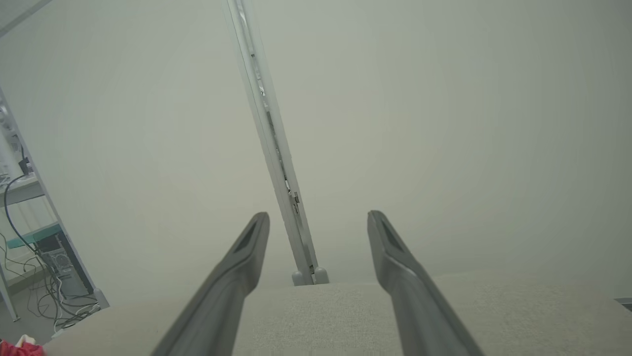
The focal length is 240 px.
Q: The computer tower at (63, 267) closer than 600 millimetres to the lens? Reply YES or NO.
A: NO
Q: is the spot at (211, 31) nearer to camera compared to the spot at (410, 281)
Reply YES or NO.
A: NO
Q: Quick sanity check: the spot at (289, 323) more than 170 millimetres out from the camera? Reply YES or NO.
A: YES
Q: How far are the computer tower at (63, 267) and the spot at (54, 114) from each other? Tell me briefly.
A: Straight line: 1057 millimetres.
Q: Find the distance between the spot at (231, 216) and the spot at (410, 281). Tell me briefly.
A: I get 771 millimetres.
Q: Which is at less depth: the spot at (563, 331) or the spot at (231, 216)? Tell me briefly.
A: Should be the spot at (563, 331).
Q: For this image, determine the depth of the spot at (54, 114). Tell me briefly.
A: Its depth is about 835 millimetres.
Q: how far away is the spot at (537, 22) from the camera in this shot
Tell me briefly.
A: 478 millimetres.
